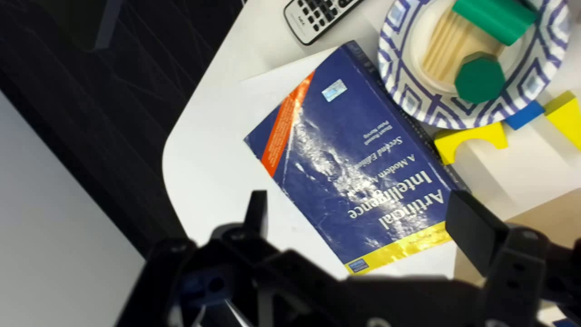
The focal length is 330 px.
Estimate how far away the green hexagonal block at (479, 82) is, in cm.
28.5
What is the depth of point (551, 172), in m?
0.321
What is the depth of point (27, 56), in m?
2.099
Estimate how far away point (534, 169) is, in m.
0.326
